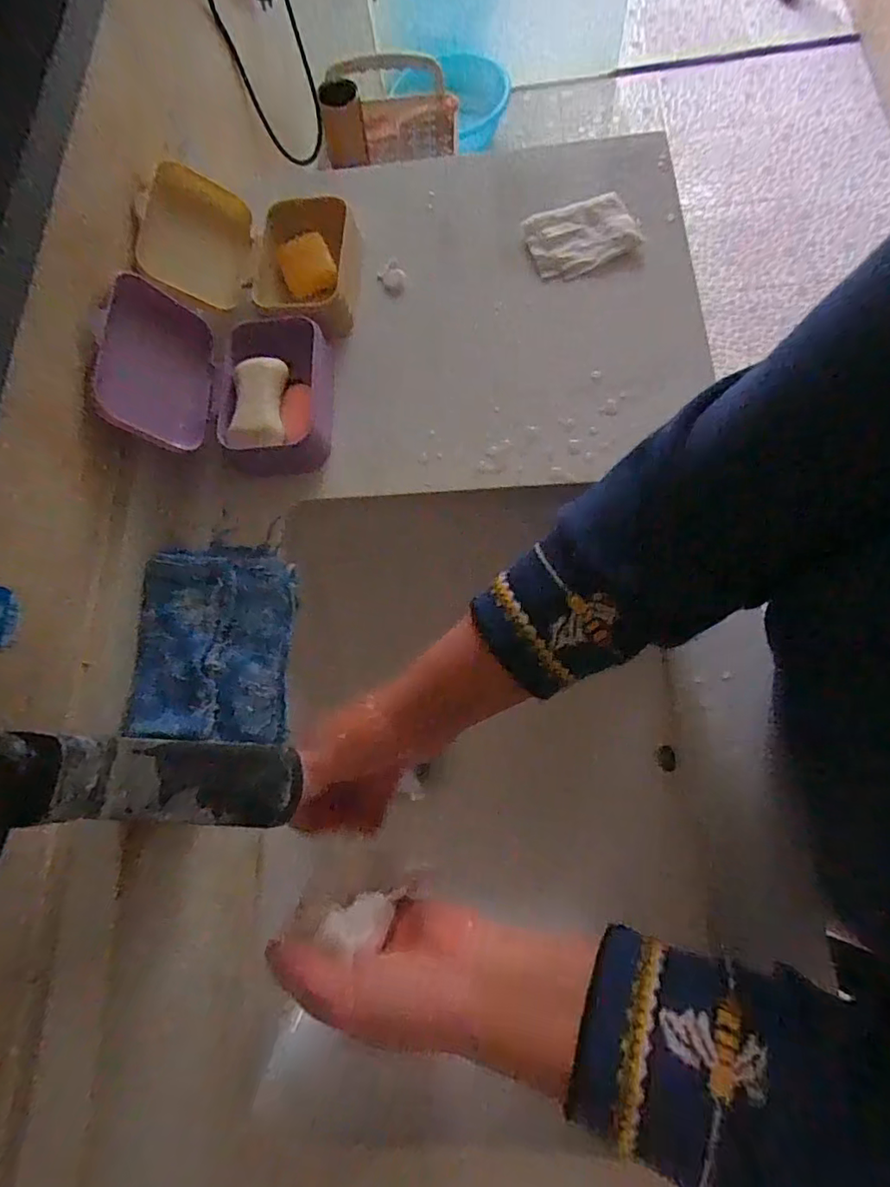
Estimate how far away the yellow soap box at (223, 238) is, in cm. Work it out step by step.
Edge pixels: (136, 227), (356, 276)
Real span ≈ 20.1 cm
Apparent span = √((356 − 136)² + (276 − 227)²) = 225 px
Focal length ≈ 540 px
Depth = focal length × real span ÷ apparent span = 540 × 20.1 ÷ 225 = 48.2 cm
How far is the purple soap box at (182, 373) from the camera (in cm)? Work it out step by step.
Edge pixels: (94, 350), (333, 409)
Real span ≈ 20.0 cm
Apparent span = √((333 − 94)² + (409 − 350)²) = 246 px
Depth = focal length × real span ÷ apparent span = 540 × 20.0 ÷ 246 = 43.9 cm
